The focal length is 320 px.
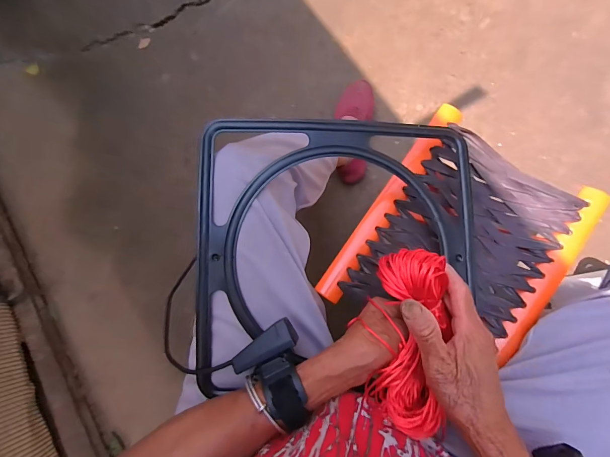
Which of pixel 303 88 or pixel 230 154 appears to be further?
pixel 303 88

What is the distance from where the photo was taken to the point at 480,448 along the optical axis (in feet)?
0.838

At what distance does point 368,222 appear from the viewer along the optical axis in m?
0.436

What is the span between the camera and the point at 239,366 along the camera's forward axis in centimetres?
32.8

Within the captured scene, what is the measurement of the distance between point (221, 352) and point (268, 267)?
111 millimetres

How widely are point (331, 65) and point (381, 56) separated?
0.432ft

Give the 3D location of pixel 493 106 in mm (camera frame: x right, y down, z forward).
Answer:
(473, -304, 796)

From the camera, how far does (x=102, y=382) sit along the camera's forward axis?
2.504 feet

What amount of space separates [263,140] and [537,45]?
831 millimetres

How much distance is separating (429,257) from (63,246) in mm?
924

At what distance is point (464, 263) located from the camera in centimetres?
38.4

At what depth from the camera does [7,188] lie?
0.857 meters

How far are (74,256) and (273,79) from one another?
27.23 inches

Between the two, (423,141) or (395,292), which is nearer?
(395,292)

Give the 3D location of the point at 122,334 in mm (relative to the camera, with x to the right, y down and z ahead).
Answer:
(-443, 258, 770)

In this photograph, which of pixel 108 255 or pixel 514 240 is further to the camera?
pixel 108 255

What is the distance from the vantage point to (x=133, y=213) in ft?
2.597

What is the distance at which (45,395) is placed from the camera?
2.464ft

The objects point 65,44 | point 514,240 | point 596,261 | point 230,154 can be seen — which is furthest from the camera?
point 65,44

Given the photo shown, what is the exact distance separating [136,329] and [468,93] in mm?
1007

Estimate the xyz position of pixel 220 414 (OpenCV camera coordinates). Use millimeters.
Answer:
(-76, 168, 287)

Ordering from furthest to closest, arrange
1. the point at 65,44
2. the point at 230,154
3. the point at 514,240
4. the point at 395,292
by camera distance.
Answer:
the point at 65,44, the point at 514,240, the point at 230,154, the point at 395,292

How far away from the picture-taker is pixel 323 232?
78.6 centimetres
